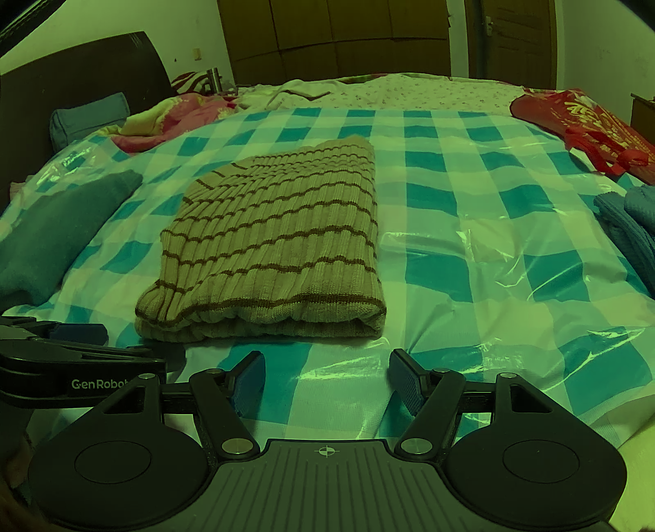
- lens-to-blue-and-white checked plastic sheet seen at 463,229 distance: 262 millimetres
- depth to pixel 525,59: 1687 millimetres
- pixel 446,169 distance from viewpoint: 351 millimetres
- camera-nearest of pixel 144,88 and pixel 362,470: pixel 362,470
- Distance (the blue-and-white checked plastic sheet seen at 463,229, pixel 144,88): 1508 millimetres
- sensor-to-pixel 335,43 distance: 1698 millimetres
